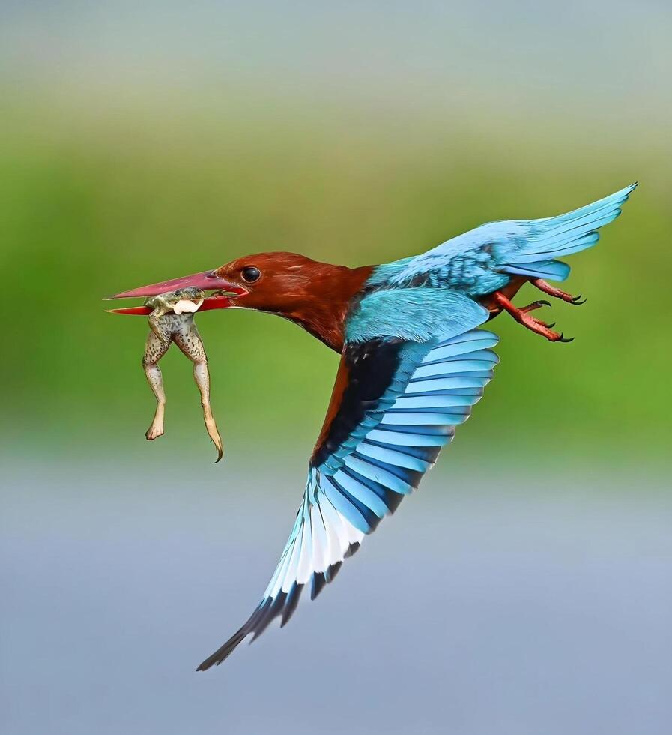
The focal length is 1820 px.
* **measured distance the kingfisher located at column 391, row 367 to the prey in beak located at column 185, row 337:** 3.8 in.
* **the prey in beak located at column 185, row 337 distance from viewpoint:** 32.9 in.
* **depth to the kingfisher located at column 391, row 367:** 32.5 in.
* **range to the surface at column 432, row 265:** 33.2 in.
